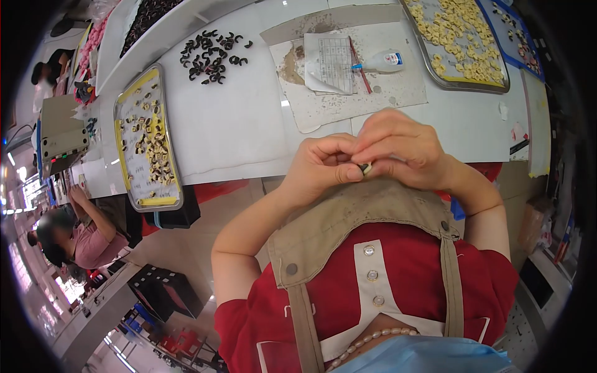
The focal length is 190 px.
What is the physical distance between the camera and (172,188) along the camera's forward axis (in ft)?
1.22

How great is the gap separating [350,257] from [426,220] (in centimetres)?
9.4

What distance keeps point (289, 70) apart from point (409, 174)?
233 mm

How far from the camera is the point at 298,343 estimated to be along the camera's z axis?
0.13m

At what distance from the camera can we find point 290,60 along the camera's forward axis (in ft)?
0.83

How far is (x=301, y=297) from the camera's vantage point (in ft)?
0.57

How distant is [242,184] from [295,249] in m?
0.89

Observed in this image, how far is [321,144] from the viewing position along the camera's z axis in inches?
8.01

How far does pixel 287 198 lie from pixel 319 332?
6.33 inches

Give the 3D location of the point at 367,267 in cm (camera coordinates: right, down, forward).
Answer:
(7.9, 8.8, 19.1)

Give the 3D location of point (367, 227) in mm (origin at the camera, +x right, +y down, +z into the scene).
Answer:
(80, 44, 205)

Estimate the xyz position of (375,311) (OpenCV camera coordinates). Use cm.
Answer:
(7.6, 11.9, 14.6)

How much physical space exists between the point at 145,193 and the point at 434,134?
1.985 feet

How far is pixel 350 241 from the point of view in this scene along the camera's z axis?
0.21 m

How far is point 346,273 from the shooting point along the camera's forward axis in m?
0.19

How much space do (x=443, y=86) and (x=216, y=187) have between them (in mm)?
1004

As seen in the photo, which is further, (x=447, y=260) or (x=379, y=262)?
(x=379, y=262)

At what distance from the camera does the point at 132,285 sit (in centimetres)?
151.9

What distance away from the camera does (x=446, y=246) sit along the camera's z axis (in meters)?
0.15
